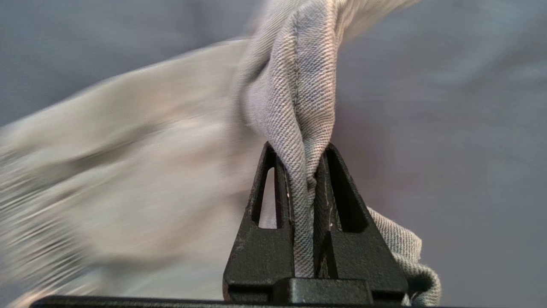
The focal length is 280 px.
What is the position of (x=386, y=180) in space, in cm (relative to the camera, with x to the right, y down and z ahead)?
(12.3, 2.8, 30.1)

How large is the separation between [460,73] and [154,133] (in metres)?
0.327

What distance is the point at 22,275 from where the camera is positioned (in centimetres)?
26.4

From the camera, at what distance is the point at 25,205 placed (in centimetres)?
27.0

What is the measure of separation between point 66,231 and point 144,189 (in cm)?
8.4

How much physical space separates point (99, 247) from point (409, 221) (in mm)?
318

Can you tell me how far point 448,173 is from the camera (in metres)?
0.291

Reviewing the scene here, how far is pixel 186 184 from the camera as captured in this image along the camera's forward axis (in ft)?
0.866

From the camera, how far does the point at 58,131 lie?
10.69 inches

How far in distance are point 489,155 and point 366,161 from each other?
125mm

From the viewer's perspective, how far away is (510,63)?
0.930 feet

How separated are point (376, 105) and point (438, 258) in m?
0.177

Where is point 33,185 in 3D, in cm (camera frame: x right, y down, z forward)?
(-24.1, 3.0, 27.1)

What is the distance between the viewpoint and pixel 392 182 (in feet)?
0.984

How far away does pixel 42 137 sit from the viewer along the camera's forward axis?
0.885 feet

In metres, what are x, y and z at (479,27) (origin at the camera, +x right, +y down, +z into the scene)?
(0.218, -0.135, 0.290)

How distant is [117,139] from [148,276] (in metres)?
0.139

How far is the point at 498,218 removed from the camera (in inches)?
11.10
